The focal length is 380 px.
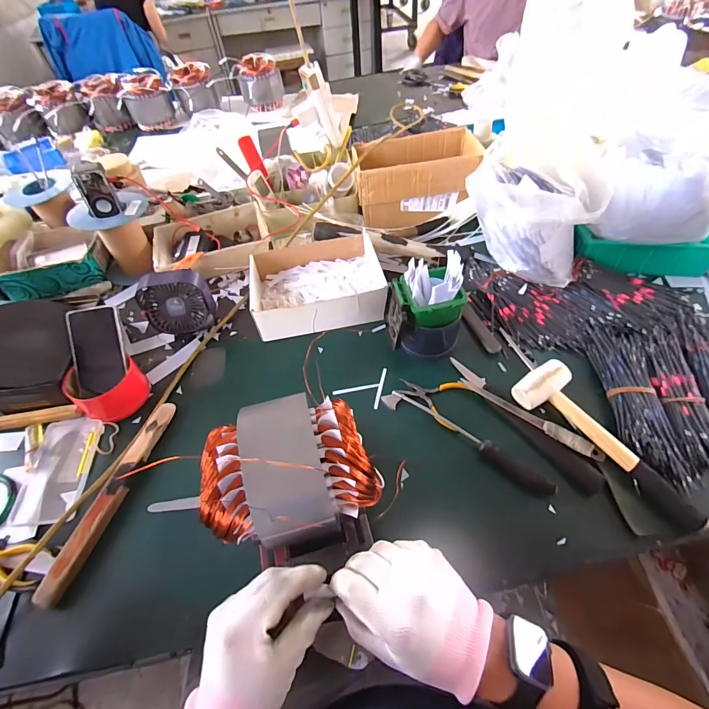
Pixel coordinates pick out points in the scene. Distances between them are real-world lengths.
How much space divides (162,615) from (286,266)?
0.600 metres

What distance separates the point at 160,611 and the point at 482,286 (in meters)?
0.691

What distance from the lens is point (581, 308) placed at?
64.0cm

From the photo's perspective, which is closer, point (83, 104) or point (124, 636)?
point (124, 636)

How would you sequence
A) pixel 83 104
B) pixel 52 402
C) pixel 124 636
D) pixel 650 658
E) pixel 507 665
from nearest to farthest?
pixel 507 665, pixel 124 636, pixel 52 402, pixel 650 658, pixel 83 104

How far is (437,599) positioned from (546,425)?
1.079 ft

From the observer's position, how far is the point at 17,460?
56.9 centimetres

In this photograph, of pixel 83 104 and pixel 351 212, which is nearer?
pixel 351 212

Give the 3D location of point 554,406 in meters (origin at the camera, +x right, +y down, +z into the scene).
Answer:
(0.289, 0.075, 0.543)

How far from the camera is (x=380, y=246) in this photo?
0.756 metres

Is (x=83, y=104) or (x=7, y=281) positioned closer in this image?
(x=7, y=281)

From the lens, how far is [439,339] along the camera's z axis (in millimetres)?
623

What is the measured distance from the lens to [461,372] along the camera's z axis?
2.012 feet

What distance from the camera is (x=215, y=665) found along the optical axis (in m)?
0.288

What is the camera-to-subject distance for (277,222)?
0.844 m

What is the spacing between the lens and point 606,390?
0.562 meters

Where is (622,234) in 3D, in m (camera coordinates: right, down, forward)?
(0.473, -0.212, 0.664)

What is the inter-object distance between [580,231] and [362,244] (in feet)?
1.350

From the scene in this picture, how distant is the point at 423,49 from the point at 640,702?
241.2 cm

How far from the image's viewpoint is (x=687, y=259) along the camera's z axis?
0.686 meters

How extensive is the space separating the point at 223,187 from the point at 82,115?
28.82 inches

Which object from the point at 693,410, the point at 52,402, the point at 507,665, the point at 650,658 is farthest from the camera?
the point at 650,658

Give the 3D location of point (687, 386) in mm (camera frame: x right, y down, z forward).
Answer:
(474, 46, 536)
